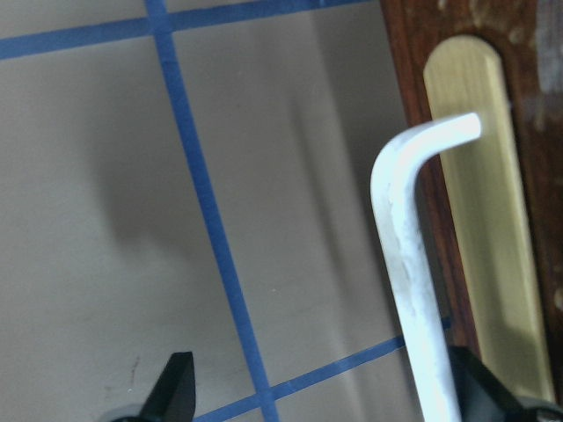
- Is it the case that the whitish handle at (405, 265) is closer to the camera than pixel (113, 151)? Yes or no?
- Yes
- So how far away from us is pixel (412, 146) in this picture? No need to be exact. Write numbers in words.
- Five inches
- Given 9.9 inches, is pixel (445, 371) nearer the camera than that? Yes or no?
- Yes
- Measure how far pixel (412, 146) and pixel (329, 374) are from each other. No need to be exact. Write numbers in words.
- Eight inches
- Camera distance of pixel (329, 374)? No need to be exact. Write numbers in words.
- Eleven inches
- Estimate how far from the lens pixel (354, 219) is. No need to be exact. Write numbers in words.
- Eleven inches
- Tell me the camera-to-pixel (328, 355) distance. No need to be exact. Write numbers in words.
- Eleven inches
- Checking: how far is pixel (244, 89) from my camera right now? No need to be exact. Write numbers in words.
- Ten inches
